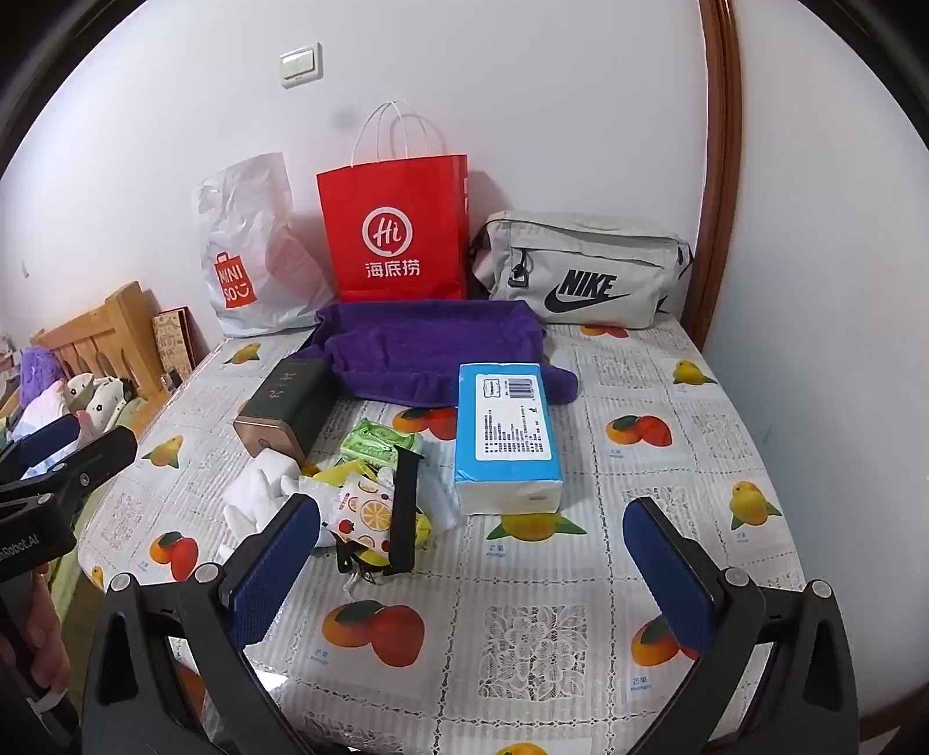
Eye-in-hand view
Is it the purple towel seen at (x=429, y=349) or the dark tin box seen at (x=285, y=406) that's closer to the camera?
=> dark tin box
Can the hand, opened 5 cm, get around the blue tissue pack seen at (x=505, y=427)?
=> No.
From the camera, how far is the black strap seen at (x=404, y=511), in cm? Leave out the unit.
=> 27.3
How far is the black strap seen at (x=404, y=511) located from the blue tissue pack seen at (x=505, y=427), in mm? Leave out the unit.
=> 116
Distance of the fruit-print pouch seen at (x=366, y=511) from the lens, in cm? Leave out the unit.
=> 25.5
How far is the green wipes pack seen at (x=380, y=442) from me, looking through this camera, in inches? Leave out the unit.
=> 13.4
